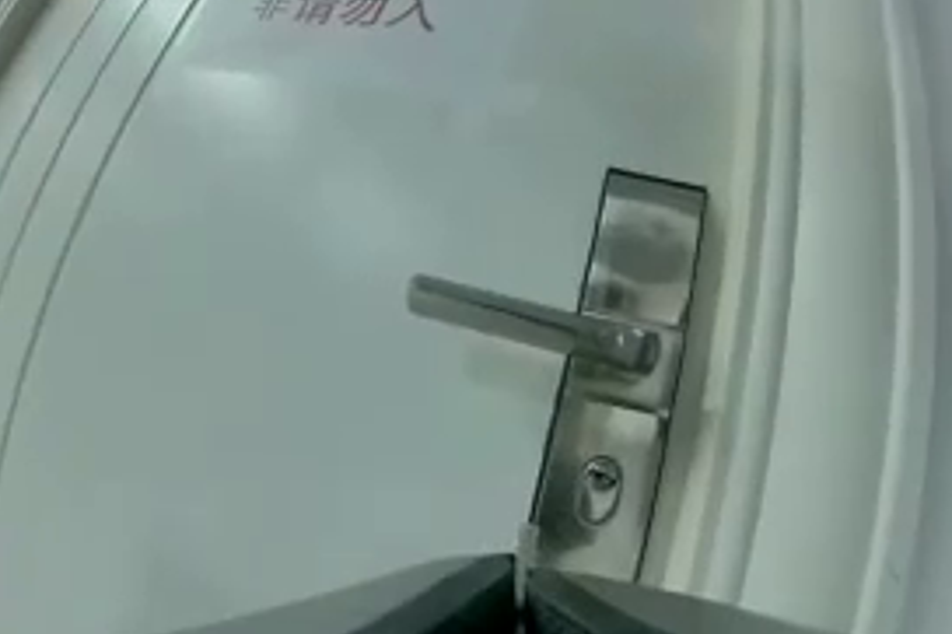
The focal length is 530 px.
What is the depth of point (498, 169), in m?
0.364
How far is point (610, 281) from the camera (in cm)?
33.5
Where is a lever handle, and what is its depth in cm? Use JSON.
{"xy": [579, 334], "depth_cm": 26.2}
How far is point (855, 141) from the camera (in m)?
0.312
